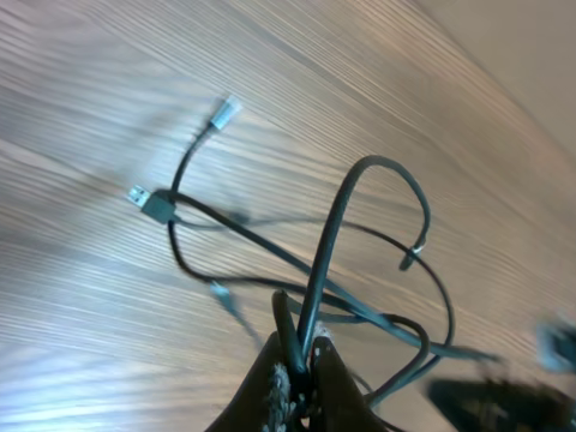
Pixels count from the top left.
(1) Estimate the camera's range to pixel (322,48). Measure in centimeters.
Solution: 46.4 cm
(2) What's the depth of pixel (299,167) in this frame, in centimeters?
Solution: 46.6 cm
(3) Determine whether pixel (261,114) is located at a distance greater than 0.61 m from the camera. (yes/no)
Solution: No
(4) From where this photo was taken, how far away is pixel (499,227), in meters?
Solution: 0.677 m
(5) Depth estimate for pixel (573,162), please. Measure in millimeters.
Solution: 786 mm
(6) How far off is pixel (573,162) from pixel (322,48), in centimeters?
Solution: 65.1 cm
